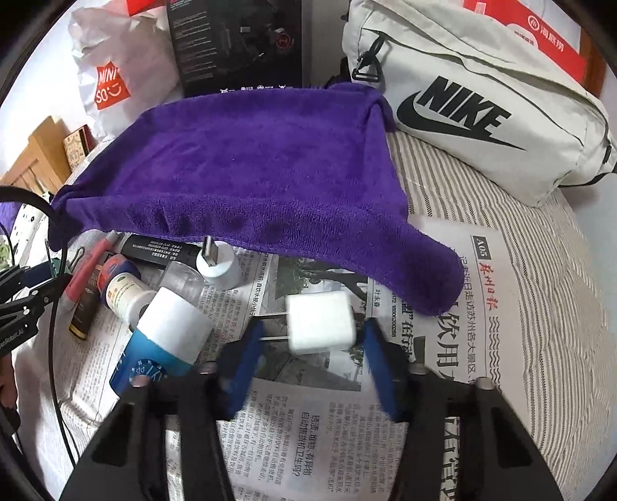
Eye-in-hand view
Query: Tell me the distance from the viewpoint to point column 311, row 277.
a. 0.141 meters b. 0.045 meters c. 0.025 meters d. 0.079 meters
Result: a
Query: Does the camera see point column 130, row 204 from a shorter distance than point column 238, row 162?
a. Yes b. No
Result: a
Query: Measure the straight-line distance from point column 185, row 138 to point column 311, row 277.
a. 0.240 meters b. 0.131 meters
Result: a
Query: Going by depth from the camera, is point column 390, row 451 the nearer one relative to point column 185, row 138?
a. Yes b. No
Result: a
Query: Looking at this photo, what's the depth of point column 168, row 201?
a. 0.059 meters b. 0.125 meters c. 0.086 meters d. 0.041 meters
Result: b
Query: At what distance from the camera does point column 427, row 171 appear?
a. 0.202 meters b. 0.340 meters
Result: a
